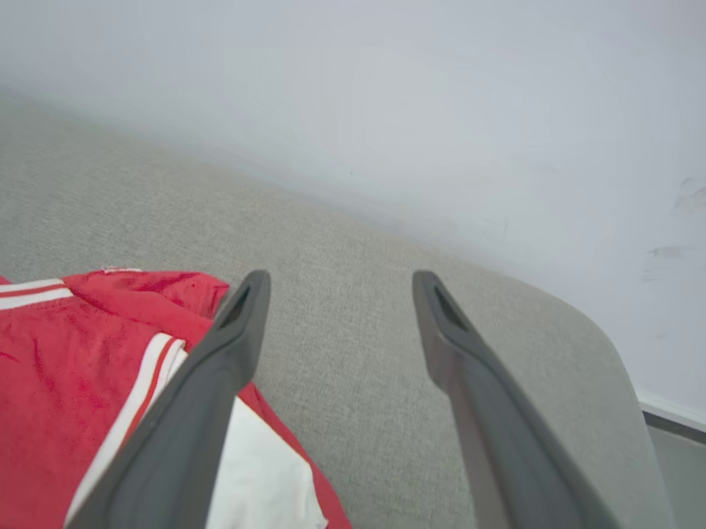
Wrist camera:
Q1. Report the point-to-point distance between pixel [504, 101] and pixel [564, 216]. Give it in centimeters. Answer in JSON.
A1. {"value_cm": 17.8}

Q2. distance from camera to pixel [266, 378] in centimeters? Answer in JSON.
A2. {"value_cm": 23.9}

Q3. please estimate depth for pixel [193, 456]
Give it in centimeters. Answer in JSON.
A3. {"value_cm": 6.1}

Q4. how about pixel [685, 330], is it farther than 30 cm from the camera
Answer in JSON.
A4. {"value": true}

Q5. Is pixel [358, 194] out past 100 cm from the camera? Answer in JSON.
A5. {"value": false}

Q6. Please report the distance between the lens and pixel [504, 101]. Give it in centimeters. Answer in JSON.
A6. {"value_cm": 41.4}

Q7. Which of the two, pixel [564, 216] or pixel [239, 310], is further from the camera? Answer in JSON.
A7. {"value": "pixel [564, 216]"}

